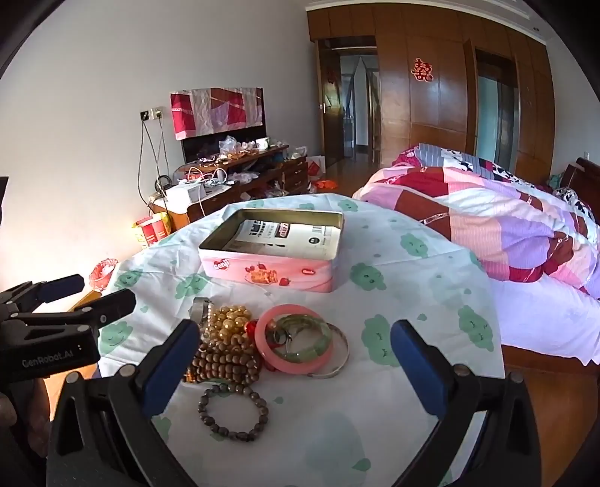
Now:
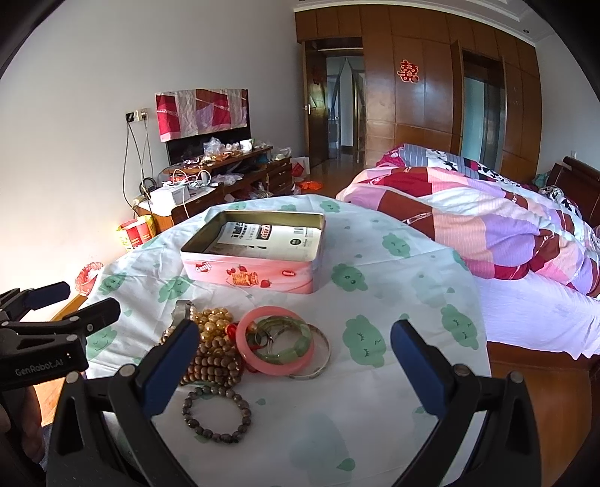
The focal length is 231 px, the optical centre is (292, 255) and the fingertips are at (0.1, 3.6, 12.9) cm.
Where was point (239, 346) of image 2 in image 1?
[258, 344]
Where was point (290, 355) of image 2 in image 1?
[310, 354]
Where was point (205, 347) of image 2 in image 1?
[223, 345]
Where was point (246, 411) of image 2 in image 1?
[263, 409]
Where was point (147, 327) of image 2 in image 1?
[164, 324]
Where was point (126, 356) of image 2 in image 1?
[141, 352]
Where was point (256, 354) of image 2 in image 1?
[275, 352]
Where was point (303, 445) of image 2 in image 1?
[320, 444]
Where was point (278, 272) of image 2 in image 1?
[298, 270]
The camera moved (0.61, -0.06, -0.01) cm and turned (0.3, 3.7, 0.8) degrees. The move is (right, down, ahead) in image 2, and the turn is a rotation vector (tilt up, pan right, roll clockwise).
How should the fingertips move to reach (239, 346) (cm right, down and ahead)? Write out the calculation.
In image 1: (258, 344)
Lens distortion: small
With the camera's turn undone = (258, 344) rotated by (-0.3, -3.7, -0.8) degrees = (244, 347)
Disparity in x = 244 - 239 = 5 px, too small to triangulate
Estimated depth: about 19.4 cm
Right of the camera: about -4.9 cm
Down from the camera: about 8.3 cm
From the fingertips = (right, down, depth) - fingertips = (-4.9, 8.3, 19.4) - (0.1, 3.6, 12.9) = (-5.0, 4.7, 6.5) cm
If I closed now, would that point be between the fingertips? no
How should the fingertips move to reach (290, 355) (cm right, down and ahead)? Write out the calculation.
In image 1: (310, 354)
Lens distortion: small
With the camera's turn undone = (310, 354) rotated by (-0.3, -3.7, -0.8) degrees = (296, 355)
Disparity in x = 296 - 290 = 6 px, too small to triangulate
Estimated depth: about 18.9 cm
Right of the camera: about -0.2 cm
Down from the camera: about 8.8 cm
From the fingertips = (right, down, depth) - fingertips = (-0.2, 8.8, 18.9) - (0.1, 3.6, 12.9) = (-0.3, 5.2, 6.0) cm
If I closed now, would that point be between the fingertips? no
